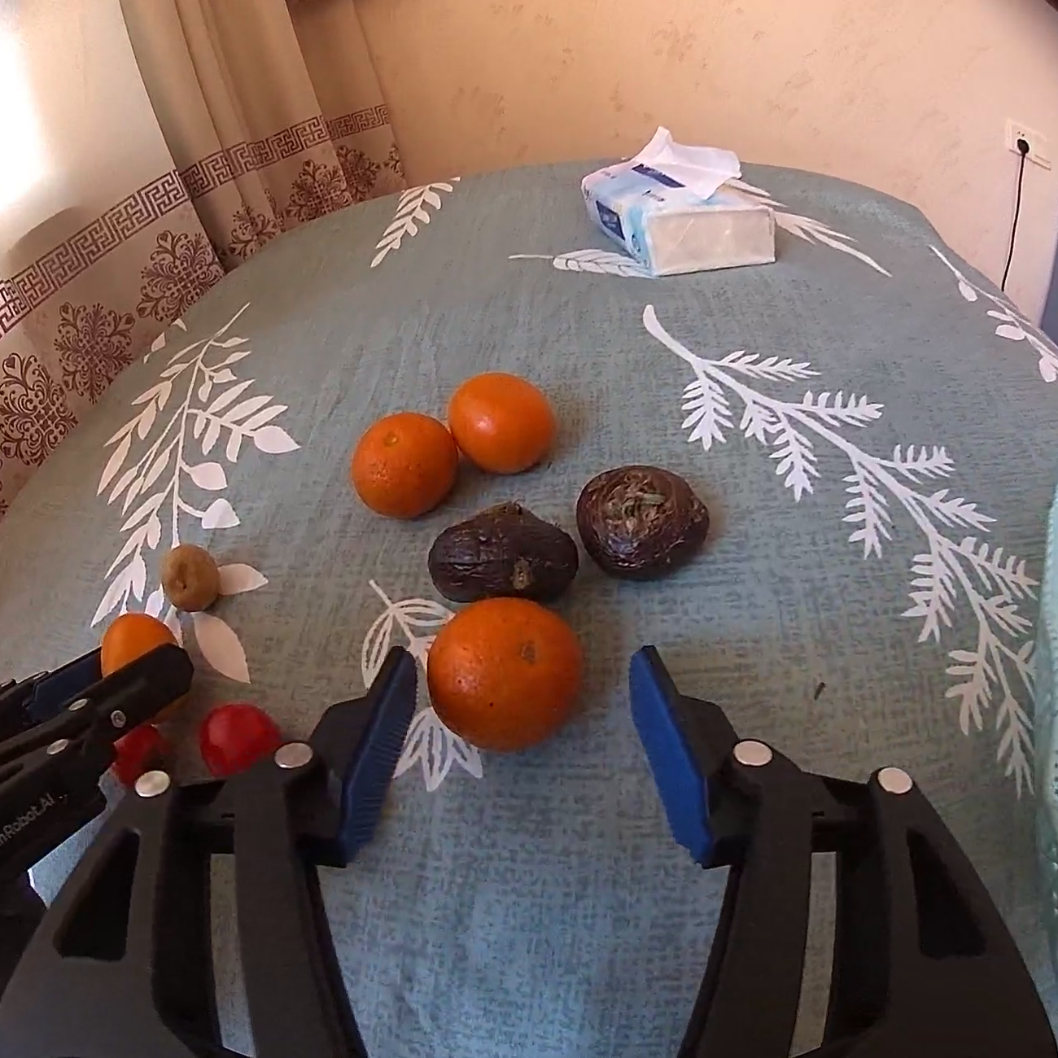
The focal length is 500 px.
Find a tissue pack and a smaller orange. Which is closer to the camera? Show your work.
Tissue pack: pixel (675, 229), depth ≈ 24.1 cm
Smaller orange: pixel (404, 461), depth ≈ 16.6 cm
Depths: 16.6 < 24.1
Answer: smaller orange
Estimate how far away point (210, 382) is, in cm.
29.8
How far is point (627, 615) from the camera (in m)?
0.145
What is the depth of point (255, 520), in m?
0.203
